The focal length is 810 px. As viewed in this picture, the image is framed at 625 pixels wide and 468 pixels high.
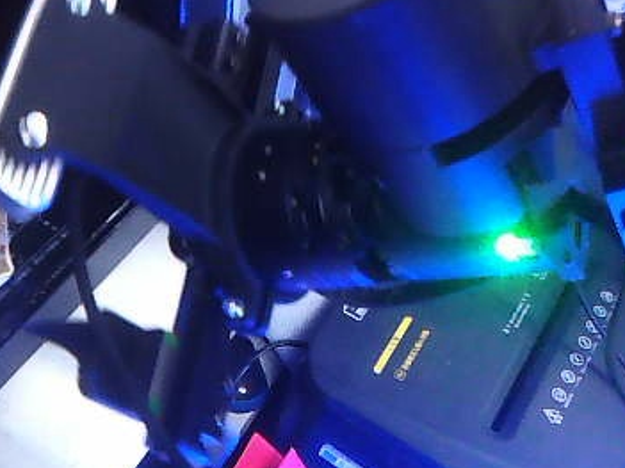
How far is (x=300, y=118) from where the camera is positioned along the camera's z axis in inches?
9.92

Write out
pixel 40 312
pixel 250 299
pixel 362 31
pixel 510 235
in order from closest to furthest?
pixel 362 31, pixel 510 235, pixel 250 299, pixel 40 312

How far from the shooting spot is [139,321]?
17.14 inches

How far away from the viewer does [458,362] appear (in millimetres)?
721

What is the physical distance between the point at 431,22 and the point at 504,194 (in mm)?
56

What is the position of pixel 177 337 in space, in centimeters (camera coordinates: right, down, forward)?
(-4.3, 3.3, 25.3)

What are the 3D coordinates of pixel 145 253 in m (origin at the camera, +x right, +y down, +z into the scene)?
(-0.096, 0.011, 0.458)

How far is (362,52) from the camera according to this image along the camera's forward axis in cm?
17.1

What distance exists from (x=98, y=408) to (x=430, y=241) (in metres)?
0.243

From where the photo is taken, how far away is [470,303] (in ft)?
2.501

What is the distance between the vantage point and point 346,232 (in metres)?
0.234

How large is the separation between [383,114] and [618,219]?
2.44 inches

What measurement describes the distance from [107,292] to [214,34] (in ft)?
0.658

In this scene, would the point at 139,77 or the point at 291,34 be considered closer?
the point at 291,34

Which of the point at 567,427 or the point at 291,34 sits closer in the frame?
the point at 291,34

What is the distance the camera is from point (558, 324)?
764 millimetres

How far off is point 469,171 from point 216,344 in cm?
10.8

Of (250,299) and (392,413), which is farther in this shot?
(392,413)

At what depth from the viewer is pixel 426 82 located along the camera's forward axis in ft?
0.576

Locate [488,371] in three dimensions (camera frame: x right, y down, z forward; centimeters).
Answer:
(15.2, 11.9, 72.0)

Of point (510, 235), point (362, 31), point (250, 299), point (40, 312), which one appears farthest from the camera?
point (40, 312)

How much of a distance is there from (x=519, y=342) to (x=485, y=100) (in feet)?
1.956

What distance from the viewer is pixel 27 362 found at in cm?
40.7
